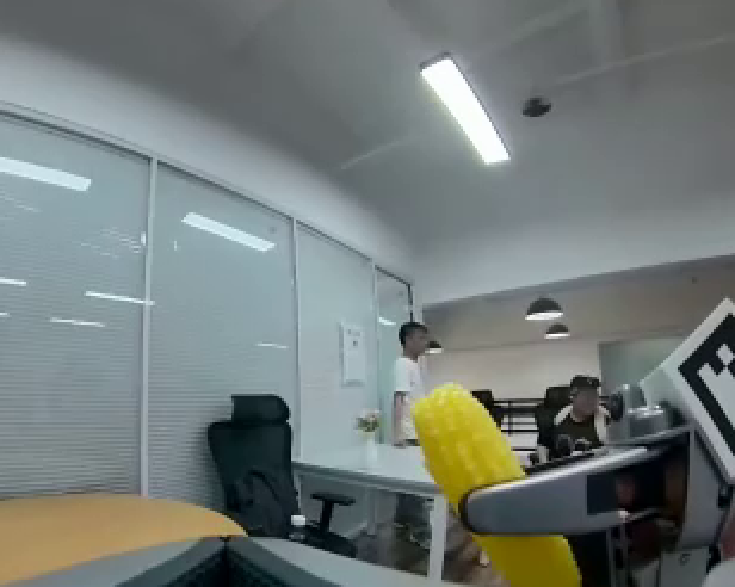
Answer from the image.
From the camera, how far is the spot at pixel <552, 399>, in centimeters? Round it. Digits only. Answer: 291
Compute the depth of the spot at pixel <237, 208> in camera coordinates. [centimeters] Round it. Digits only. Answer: 206
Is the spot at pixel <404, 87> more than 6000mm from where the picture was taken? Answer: No
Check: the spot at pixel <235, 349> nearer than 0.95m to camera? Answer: No
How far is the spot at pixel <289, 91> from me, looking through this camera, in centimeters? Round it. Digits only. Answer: 287
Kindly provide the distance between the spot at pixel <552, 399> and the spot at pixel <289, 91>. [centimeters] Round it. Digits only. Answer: 320
